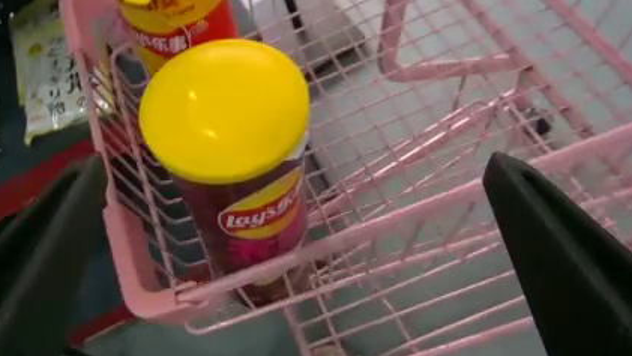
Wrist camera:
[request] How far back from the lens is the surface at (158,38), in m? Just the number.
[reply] 0.277
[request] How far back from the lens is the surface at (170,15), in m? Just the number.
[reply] 0.263
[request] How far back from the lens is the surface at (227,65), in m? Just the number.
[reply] 0.198
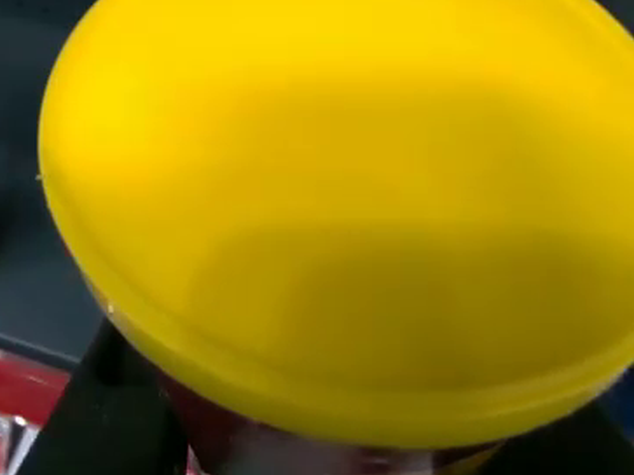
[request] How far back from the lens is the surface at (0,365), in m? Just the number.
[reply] 0.284
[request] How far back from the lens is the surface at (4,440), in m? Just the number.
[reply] 0.614
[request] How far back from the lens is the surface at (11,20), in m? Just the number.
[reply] 0.478
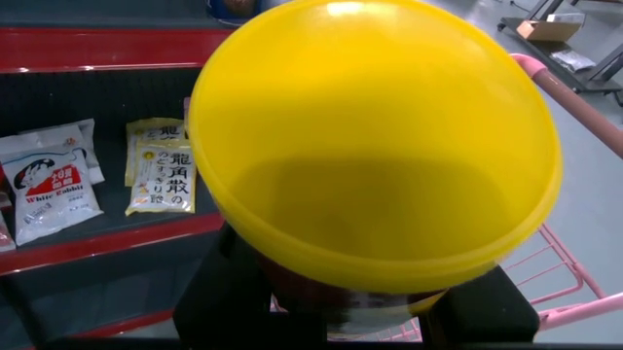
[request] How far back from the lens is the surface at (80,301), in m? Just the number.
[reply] 0.876
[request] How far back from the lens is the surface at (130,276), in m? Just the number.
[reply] 0.928
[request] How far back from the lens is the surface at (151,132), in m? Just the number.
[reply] 0.743
